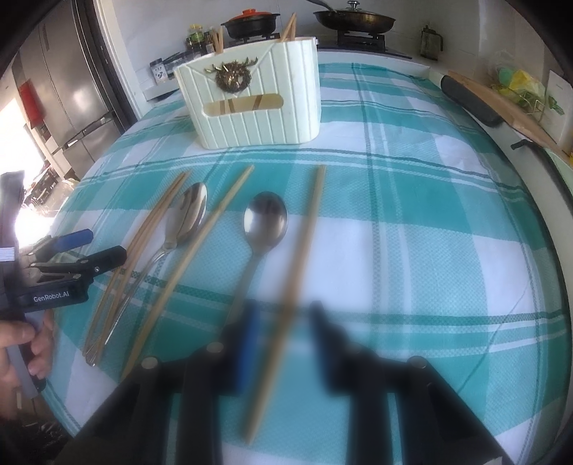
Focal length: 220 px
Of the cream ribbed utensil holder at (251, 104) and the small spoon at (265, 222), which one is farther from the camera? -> The cream ribbed utensil holder
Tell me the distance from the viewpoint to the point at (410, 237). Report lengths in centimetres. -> 15.1 cm
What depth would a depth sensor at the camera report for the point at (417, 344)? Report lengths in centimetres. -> 10.9 cm
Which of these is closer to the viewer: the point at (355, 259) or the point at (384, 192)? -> The point at (355, 259)
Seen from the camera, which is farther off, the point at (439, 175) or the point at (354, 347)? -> The point at (439, 175)
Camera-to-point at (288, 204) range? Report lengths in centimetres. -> 18.6 cm
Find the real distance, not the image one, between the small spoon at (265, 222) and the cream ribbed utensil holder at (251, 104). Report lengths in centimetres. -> 14.4 cm
